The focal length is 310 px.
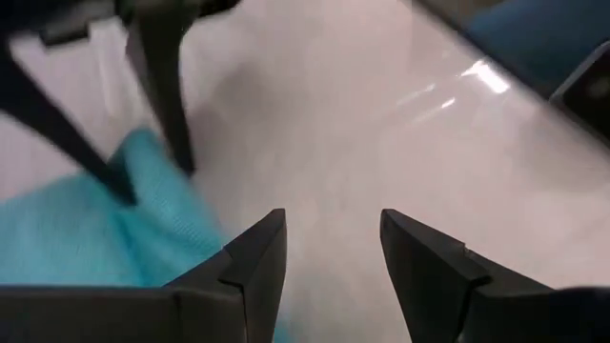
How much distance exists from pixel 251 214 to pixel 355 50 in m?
0.133

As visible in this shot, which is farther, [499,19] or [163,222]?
[499,19]

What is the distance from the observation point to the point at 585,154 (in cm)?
15.1

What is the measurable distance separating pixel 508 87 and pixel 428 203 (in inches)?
3.65

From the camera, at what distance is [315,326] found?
4.89 inches

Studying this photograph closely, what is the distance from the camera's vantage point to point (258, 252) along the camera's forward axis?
72 mm

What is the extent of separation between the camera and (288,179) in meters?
0.162

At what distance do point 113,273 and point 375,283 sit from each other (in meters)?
0.119

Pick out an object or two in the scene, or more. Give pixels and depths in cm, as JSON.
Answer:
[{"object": "towel", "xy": [86, 239], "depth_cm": 15.1}]

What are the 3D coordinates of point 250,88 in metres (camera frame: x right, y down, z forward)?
(-0.037, -0.056, 0.199)

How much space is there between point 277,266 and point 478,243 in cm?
9.7

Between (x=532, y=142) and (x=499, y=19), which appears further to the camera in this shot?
(x=499, y=19)

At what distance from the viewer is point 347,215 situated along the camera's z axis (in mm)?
148

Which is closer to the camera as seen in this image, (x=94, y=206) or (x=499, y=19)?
(x=94, y=206)

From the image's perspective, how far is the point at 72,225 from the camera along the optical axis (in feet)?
0.510

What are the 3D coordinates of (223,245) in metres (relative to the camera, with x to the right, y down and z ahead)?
(-0.039, 0.033, 0.144)

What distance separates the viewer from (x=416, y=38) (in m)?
0.208

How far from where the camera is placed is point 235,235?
148mm
